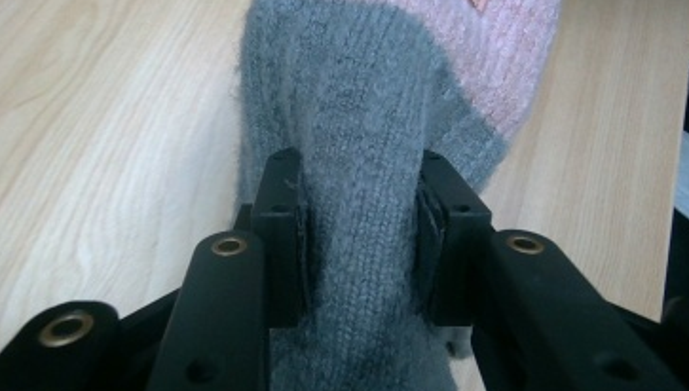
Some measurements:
lens-to-surface at (31, 93) distance = 21.6 centimeters
lens-to-sock near (361, 116) distance = 9.3 centimeters
lens-to-surface at (166, 317) distance = 6.9 centimeters
lens-to-surface at (450, 166) distance = 10.0 centimeters
lens-to-surface at (55, 23) distance = 23.0 centimeters
lens-to-surface at (640, 46) distance = 27.0 centimeters
